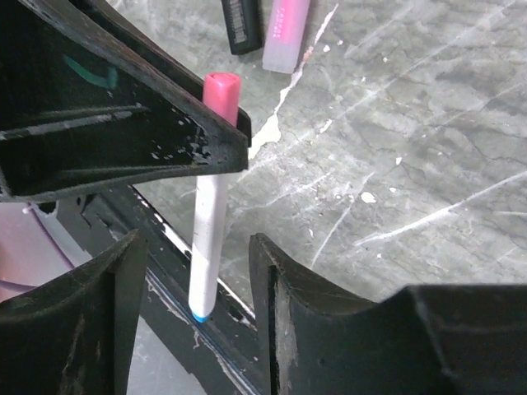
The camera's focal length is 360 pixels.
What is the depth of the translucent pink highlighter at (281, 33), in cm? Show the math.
Physical size ≈ 2.3 cm
Opposite edges: (267, 31), (303, 38)
Apparent size = √((303 − 267)² + (38 − 31)²) = 37 px
Distance from the camera = focal length × physical size ÷ apparent size = 360 × 2.3 ÷ 37 = 22.4 cm
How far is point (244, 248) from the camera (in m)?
0.290
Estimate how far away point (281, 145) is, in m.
0.253
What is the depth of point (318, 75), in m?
0.227
